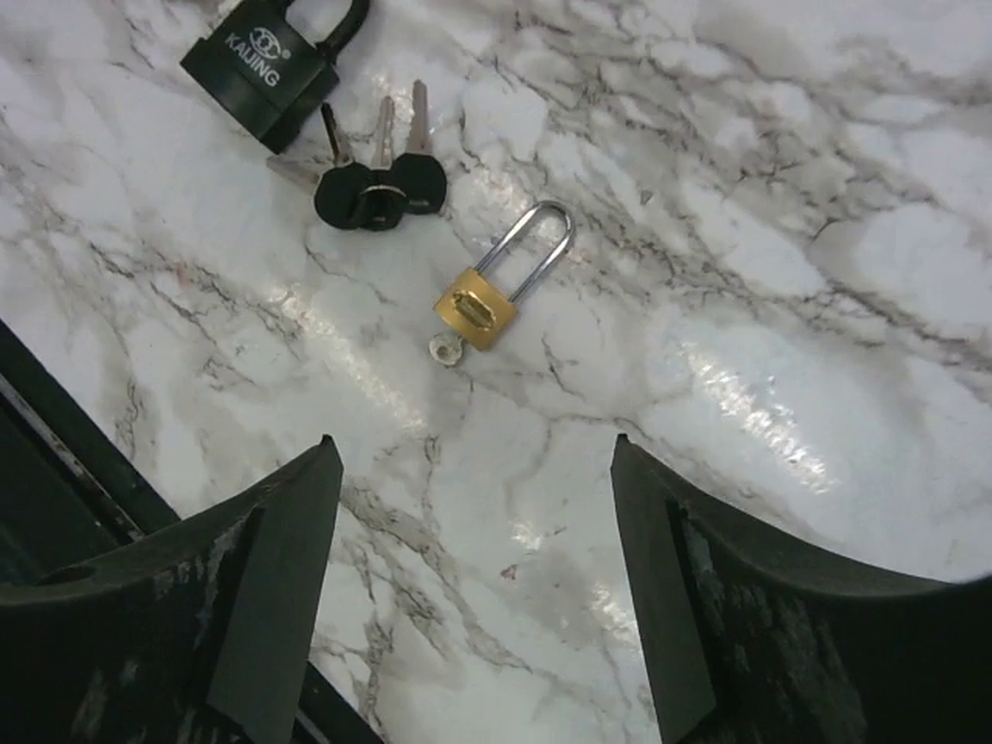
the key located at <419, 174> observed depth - 10.9 inches.
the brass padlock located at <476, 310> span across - 1.0 inches.
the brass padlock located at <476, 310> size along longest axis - 3.0 inches.
